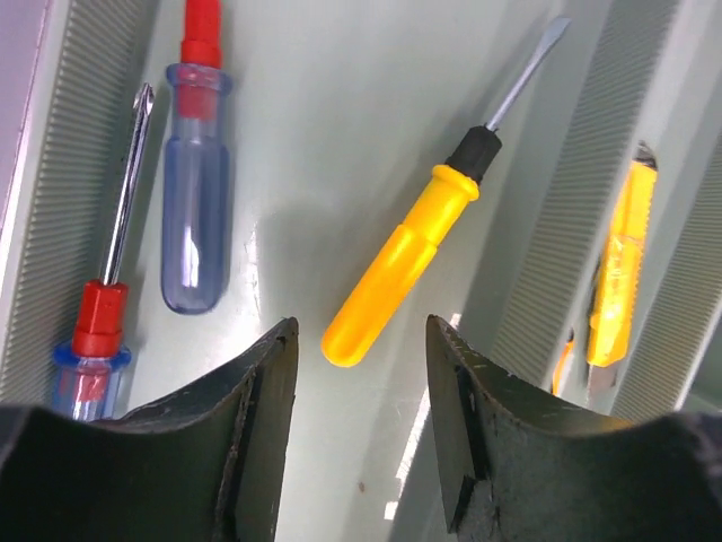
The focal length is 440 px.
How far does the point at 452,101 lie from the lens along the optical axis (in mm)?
162

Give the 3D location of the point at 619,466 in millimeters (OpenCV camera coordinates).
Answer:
(24, 18, 41)

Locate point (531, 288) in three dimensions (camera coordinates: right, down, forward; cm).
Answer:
(5.8, 0.6, 15.5)

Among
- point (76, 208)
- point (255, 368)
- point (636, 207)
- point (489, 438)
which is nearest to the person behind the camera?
point (489, 438)

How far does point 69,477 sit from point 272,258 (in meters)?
0.130

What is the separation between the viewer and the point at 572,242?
0.141 m

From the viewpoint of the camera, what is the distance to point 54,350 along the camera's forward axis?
0.482 feet

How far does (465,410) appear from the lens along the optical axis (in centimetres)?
8.9

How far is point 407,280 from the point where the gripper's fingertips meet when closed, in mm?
25

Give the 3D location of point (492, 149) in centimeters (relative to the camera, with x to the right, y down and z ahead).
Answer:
(4.3, -4.3, 15.4)

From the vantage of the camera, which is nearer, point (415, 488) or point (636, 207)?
point (415, 488)

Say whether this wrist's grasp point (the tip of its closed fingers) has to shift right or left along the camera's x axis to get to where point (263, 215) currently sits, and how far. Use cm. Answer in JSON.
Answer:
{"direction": "left", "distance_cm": 3.7}

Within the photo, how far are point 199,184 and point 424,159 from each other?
8.0 centimetres

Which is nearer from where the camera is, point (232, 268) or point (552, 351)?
point (552, 351)

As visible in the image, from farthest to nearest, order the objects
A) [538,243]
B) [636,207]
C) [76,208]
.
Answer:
1. [636,207]
2. [538,243]
3. [76,208]

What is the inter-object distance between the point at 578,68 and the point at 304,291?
5.17 inches

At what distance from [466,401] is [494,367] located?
0.054 ft

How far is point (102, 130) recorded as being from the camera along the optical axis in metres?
0.137

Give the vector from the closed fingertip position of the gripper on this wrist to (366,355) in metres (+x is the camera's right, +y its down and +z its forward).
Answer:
(0.001, 0.013, 0.026)

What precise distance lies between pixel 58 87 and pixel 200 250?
0.060 m

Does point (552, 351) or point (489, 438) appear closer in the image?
point (489, 438)

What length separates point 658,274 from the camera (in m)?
0.247

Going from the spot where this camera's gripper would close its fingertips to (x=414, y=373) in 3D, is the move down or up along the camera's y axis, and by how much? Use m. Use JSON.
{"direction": "down", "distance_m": 0.021}

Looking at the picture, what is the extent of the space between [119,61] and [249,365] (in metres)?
0.105

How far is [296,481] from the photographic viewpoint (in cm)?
18.4

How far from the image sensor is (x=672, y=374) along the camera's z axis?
228 millimetres

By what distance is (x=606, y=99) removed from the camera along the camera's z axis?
0.145 m
